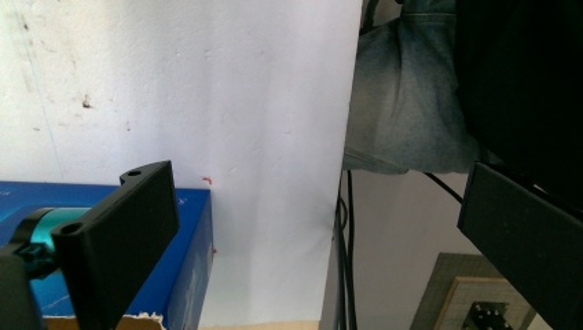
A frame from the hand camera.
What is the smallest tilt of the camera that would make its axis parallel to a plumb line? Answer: Approx. 23 deg.
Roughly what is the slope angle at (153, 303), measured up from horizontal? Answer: Approx. 89 deg.
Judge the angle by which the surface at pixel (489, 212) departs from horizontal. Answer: Approx. 88 deg.
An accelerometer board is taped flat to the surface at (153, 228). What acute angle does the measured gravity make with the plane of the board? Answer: Approx. 7 deg.
